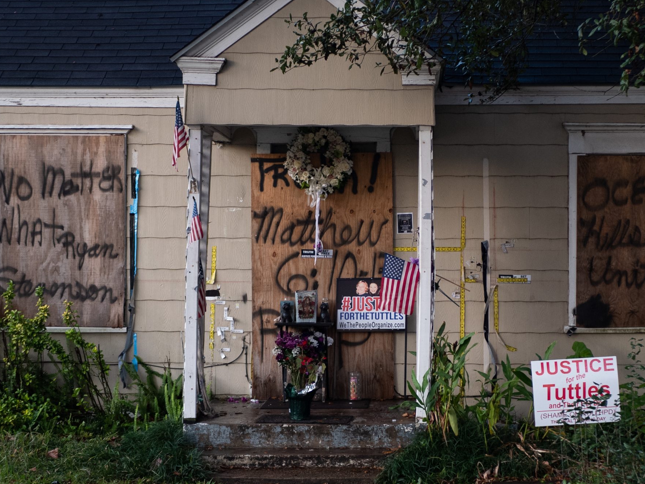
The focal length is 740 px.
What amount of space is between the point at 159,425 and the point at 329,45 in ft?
11.7

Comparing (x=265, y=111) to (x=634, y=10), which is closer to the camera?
(x=634, y=10)

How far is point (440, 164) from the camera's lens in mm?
7410

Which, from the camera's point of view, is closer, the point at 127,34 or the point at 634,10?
the point at 634,10

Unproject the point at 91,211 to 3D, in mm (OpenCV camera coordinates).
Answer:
(-2364, -314, 7821)

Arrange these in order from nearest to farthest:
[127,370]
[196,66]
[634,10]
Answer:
[634,10] < [196,66] < [127,370]

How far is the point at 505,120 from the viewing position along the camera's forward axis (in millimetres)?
7356

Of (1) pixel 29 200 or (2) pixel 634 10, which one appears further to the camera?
(1) pixel 29 200

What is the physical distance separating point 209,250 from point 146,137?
1335 millimetres

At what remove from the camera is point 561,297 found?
7294mm

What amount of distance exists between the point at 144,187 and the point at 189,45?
6.57 feet

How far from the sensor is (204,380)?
7095 mm

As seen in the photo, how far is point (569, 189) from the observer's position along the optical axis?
286 inches

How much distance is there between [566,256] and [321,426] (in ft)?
9.76

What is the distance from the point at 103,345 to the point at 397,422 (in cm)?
326

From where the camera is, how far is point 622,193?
7204mm

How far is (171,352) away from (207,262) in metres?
0.98

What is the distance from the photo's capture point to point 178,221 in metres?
7.74

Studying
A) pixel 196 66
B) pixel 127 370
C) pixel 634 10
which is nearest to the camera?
pixel 634 10

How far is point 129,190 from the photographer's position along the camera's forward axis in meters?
7.78

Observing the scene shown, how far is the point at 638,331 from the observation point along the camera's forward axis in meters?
7.16

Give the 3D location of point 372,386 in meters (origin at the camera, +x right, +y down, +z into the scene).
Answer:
(0.51, 1.45, 7.50)

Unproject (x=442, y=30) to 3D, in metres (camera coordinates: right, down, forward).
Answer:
(1.25, -2.20, 7.58)
